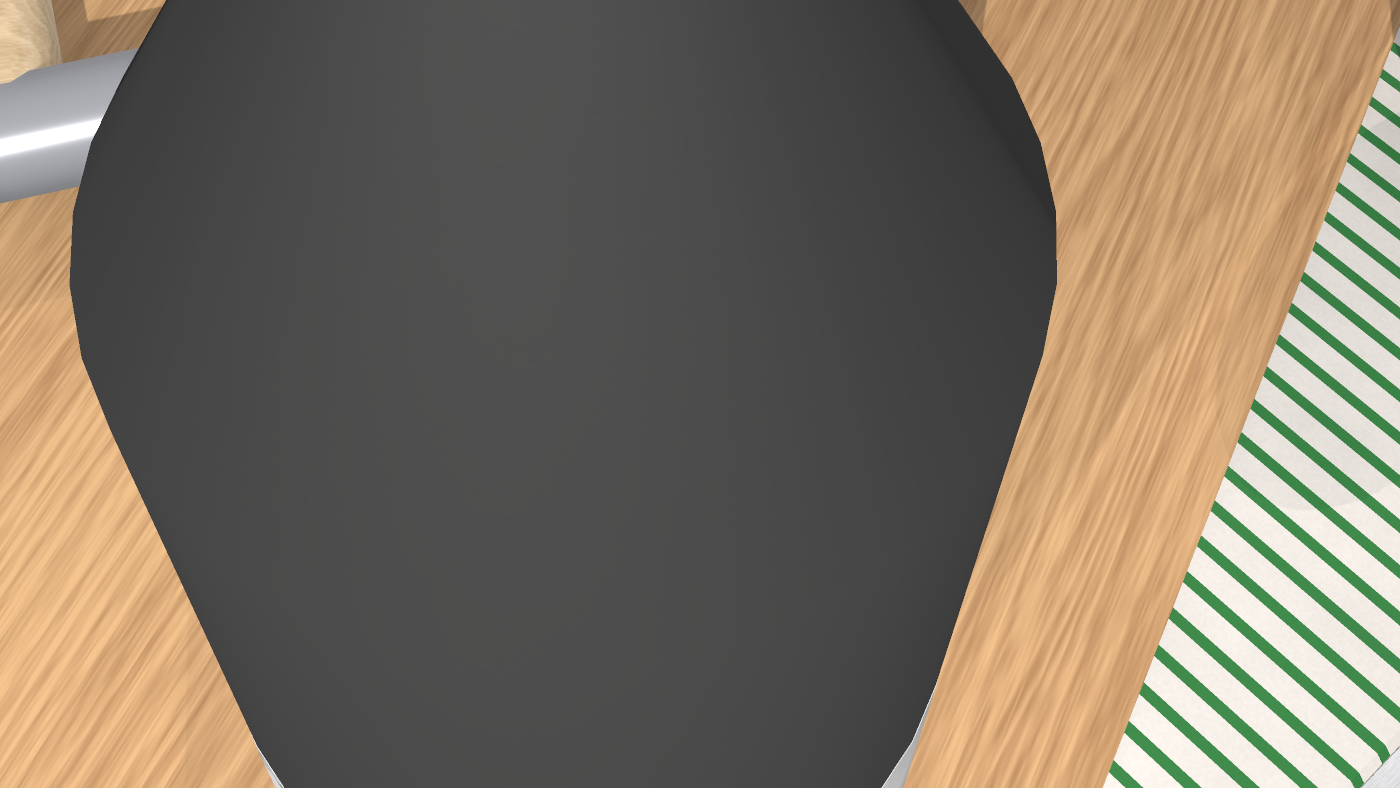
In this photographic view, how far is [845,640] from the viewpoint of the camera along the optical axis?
7.21 inches

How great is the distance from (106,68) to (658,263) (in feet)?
1.09

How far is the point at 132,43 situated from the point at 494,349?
365 mm

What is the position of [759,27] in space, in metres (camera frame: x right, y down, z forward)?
(0.004, -0.025, 0.145)

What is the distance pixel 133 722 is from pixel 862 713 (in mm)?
241

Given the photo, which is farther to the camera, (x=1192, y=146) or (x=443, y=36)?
(x=1192, y=146)

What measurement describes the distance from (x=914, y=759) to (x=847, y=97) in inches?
10.77

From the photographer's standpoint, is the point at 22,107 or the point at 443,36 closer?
the point at 443,36

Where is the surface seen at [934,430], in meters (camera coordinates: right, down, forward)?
(0.019, 0.003, 0.172)

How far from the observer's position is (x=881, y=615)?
0.604ft

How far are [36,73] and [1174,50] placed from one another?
25.7 centimetres

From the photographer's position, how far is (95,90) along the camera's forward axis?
45.0 centimetres

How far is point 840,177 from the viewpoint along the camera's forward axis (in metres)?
0.15

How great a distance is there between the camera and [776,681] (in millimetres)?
182

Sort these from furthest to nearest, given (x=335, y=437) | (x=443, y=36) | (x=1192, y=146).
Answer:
(x=1192, y=146)
(x=335, y=437)
(x=443, y=36)

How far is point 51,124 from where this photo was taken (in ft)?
1.47

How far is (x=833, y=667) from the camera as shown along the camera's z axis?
0.614 ft

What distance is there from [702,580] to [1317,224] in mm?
340

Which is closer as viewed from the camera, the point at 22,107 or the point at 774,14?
the point at 774,14

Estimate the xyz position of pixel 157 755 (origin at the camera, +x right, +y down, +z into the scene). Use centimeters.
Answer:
(-10.4, 6.9, 40.6)

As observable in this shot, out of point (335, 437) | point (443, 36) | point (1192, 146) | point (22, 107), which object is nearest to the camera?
point (443, 36)

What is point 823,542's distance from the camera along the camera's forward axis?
16.9cm

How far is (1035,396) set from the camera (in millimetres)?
449
